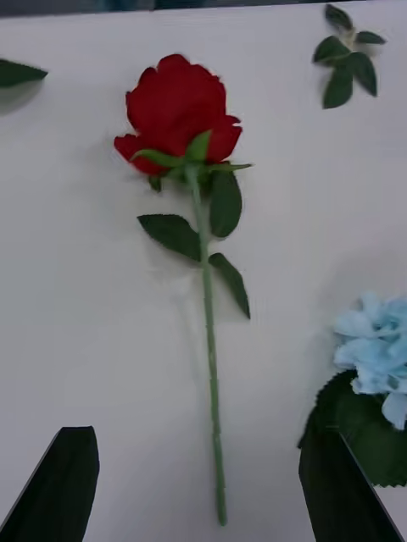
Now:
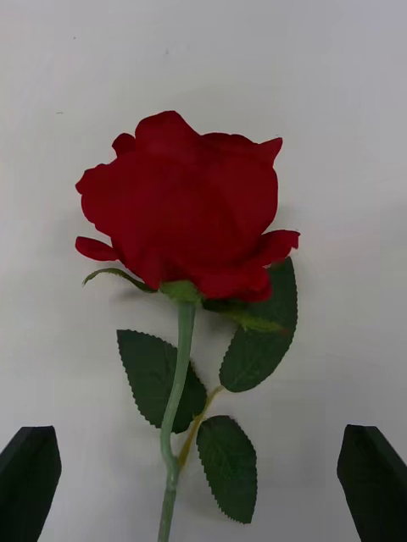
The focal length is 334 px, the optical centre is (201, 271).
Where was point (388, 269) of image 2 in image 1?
[283, 392]
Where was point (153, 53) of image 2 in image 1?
[75, 285]
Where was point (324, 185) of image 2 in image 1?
[225, 346]
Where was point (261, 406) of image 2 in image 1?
[226, 537]
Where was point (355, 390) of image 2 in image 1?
[287, 492]
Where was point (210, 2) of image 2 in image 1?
[110, 234]
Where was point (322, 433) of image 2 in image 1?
[274, 537]
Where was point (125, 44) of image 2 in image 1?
[50, 284]
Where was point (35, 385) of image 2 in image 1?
out of view
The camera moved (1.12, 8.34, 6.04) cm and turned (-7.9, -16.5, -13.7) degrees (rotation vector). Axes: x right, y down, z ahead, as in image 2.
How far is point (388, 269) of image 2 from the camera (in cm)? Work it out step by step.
Match in image 1: (283, 392)
Lens distortion: small
Without the rotation = (283, 392) rotated by (7.9, 16.5, 13.7) degrees = (359, 381)
Parallax in y = 381 - 269 = 112 px
Pixels from centre = 381 - 271 = 110 px
Depth = (focal length * move down - pixels from centre * move ahead) / parallax = (334 * 8.34 - 110 * 6.04) / 112 = (2785.56 - 664.4) / 112 = 2121.16 / 112 = 18.9 cm
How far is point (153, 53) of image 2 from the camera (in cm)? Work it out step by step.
Match in image 1: (75, 285)
Lens distortion: small
Without the rotation = (75, 285) rotated by (7.9, 16.5, 13.7) degrees = (181, 222)
Parallax in y = 222 - 53 = 169 px
Pixels from centre = 222 - 271 = -49 px
Depth = (focal length * move down - pixels from centre * move ahead) / parallax = (334 * 8.34 - (-49) * 6.04) / 169 = (2785.56 - (-295.96)) / 169 = 3081.52 / 169 = 18.2 cm
